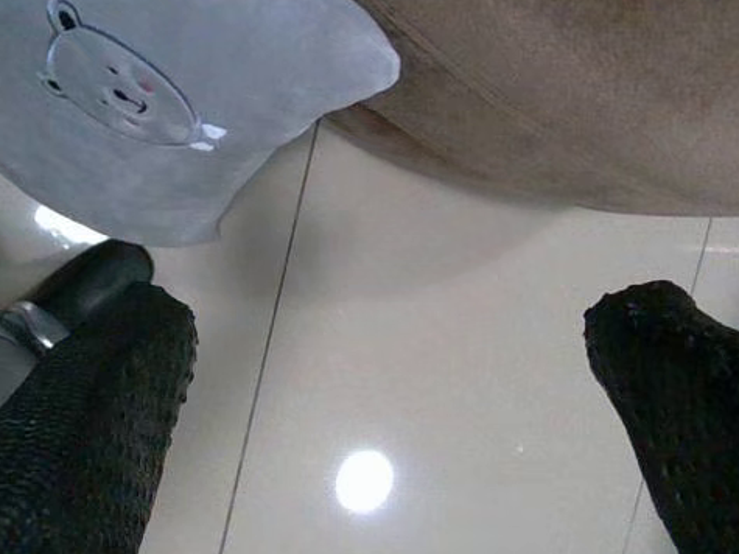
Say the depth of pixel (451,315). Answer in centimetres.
73.3 centimetres
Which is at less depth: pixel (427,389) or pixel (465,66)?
pixel (465,66)
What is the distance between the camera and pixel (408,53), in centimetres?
32.8 centimetres
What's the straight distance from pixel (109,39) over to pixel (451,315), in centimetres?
53.1 centimetres
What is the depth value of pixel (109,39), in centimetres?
26.5 centimetres
